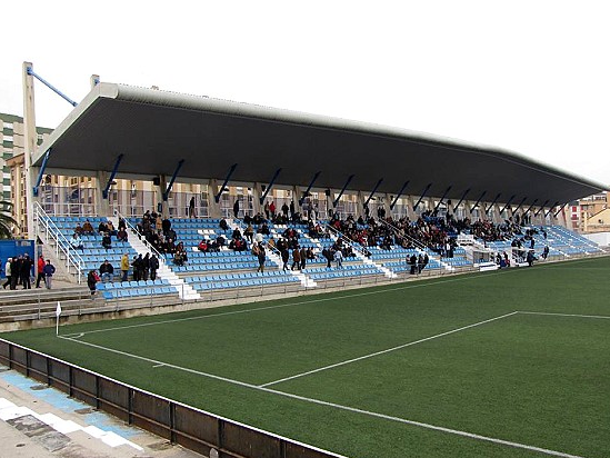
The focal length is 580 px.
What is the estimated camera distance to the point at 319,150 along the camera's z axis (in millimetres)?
36176

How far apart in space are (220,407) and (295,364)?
3712mm

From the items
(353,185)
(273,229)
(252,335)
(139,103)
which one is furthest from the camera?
(353,185)

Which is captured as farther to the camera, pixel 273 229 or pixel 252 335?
pixel 273 229

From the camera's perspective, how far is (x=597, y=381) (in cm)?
1075

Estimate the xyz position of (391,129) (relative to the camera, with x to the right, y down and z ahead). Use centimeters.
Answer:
(537, -616, 3602)

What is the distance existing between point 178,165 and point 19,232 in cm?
4816

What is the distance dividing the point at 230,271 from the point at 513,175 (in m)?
35.6

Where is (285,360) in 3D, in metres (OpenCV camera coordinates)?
(-0.47, 3.12, 13.73)

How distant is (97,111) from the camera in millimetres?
24762

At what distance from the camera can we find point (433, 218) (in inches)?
2117

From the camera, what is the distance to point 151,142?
96.7 feet

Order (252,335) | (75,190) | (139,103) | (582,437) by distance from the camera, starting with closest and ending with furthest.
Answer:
1. (582,437)
2. (252,335)
3. (139,103)
4. (75,190)

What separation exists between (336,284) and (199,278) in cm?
812

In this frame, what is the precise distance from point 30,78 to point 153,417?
81.6 feet

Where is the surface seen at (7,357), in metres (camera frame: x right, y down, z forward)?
(-7.14, 3.08, 13.98)

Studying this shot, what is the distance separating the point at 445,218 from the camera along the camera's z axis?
56.2 meters

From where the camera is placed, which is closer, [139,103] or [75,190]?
[139,103]

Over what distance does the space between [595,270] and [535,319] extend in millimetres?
24958

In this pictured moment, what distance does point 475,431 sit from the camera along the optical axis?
8.25 m

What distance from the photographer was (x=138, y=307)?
74.3 ft

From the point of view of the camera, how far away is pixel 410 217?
52.2 m

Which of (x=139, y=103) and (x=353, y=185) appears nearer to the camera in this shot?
(x=139, y=103)
